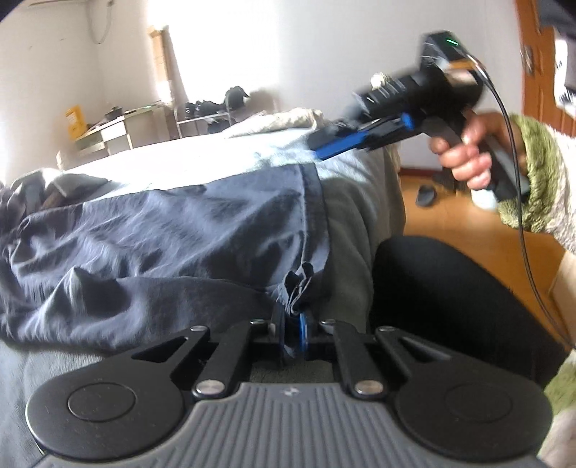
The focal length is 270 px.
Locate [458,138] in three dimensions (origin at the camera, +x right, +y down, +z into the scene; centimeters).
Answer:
(14.7, -9.4, 18.6)

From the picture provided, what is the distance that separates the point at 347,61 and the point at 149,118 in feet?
4.541

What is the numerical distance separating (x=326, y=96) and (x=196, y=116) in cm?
80.8

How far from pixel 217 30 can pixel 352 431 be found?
1990mm

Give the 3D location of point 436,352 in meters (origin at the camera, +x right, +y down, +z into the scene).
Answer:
(0.047, 0.034, 0.072)

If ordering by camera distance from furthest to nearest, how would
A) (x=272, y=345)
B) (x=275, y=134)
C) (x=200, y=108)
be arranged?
1. (x=200, y=108)
2. (x=275, y=134)
3. (x=272, y=345)

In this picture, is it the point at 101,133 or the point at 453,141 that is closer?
the point at 453,141

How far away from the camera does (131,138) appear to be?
1460mm

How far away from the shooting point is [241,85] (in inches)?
58.94

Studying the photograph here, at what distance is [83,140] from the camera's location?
1.549 meters

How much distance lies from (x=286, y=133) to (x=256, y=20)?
1.405m

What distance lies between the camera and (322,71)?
1327 millimetres

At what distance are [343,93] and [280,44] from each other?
0.499 m

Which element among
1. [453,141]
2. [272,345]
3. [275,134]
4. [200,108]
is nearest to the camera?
[272,345]

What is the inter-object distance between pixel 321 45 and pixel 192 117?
3.006 feet

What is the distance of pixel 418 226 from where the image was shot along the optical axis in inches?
47.95

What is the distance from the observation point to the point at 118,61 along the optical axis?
5.045 feet

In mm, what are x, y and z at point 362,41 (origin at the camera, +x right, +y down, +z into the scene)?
(412, -1162, 1154)

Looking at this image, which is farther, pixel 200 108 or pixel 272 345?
pixel 200 108

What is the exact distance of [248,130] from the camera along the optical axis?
22.57 inches

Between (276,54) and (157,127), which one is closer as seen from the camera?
(276,54)

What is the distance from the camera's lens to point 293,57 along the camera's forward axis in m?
1.316

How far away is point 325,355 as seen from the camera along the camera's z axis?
3.72 inches
